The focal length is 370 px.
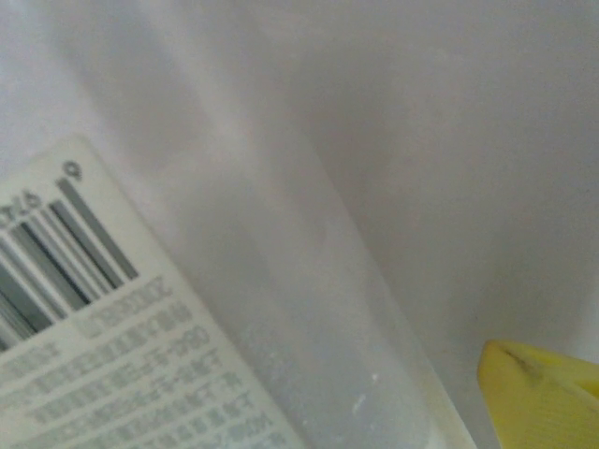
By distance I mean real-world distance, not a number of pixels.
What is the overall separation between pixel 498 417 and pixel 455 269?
1.41 inches

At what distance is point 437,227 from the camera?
9.0 centimetres

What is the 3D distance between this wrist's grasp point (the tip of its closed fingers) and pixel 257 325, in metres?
0.015

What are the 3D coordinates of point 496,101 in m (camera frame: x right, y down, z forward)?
(0.044, -0.027, 0.080)

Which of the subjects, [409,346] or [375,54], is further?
[409,346]

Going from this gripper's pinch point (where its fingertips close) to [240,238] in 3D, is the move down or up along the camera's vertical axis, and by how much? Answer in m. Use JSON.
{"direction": "up", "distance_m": 0.030}

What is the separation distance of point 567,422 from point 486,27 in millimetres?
77

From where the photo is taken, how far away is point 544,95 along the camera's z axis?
0.079m

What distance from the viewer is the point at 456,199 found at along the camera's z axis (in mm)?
88

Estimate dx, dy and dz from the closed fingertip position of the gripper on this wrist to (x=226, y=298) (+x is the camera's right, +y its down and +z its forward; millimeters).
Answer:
(-20, -14, 4)

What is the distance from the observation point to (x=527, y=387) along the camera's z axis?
75mm

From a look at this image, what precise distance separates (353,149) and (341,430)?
80 mm

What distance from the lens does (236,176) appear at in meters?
0.090

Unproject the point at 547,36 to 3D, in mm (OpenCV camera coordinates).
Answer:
(52, -39, 76)

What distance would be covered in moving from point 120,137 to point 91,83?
0.013 m

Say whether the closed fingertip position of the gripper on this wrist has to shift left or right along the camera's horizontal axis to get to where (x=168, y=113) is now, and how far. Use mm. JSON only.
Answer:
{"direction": "left", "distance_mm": 32}

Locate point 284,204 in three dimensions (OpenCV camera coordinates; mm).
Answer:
(-3, -5, 91)

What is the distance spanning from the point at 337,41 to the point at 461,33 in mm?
26

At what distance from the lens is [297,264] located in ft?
0.314

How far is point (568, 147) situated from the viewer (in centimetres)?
8.2

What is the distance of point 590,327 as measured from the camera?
0.314 ft

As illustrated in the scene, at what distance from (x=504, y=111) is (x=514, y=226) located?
0.028 meters

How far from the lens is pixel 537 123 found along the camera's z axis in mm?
81
